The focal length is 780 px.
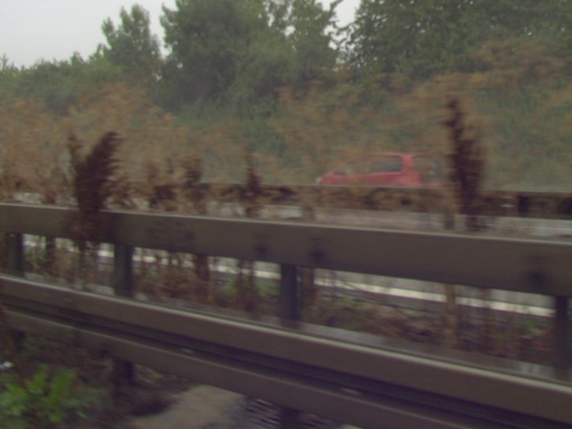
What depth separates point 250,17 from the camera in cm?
4439

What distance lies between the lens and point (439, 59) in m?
33.1

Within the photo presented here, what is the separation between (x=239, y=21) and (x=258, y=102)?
582cm

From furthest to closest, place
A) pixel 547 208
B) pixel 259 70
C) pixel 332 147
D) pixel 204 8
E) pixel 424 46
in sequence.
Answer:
1. pixel 204 8
2. pixel 259 70
3. pixel 424 46
4. pixel 332 147
5. pixel 547 208

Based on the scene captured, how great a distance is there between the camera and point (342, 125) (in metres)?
5.09

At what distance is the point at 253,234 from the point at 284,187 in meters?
0.46

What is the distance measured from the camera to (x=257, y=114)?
39.0 meters

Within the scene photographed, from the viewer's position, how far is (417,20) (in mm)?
34536

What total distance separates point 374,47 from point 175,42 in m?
11.4

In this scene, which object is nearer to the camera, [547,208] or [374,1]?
[547,208]

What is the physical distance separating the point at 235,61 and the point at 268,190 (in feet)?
140

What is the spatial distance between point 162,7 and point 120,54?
8410 millimetres

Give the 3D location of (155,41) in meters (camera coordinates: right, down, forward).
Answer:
(-8.96, -11.58, 53.08)

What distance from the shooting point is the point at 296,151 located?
5.52m

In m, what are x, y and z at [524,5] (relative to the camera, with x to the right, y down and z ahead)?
(10.43, -8.86, 33.09)

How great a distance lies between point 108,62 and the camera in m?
63.0

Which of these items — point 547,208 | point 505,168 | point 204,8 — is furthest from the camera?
point 204,8

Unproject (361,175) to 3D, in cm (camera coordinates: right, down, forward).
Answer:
(49, -24, 497)

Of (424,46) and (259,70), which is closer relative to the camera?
(424,46)

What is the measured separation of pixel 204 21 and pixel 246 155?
40301 mm

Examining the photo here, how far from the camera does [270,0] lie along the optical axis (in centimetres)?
5889

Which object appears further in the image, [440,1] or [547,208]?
[440,1]

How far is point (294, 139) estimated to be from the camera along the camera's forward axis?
509 cm
